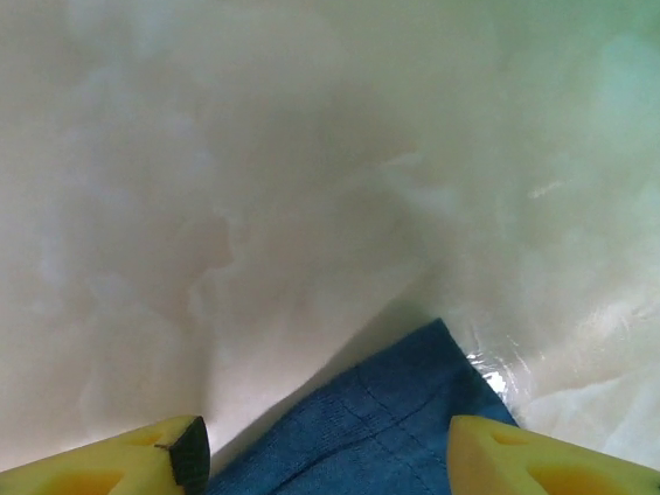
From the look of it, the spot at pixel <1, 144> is 8.2 centimeters from the camera.
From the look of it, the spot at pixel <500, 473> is 6.6 centimeters from the camera.
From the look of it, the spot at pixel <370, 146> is 9.0 centimeters from the camera.
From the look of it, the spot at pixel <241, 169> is 8.8 centimeters from the camera.
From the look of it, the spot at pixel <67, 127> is 8.3 centimeters from the camera.
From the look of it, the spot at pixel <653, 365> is 10.8 centimeters from the camera.
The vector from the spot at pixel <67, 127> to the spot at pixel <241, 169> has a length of 3.2 centimeters.
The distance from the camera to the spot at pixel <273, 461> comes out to 9.9 centimeters.
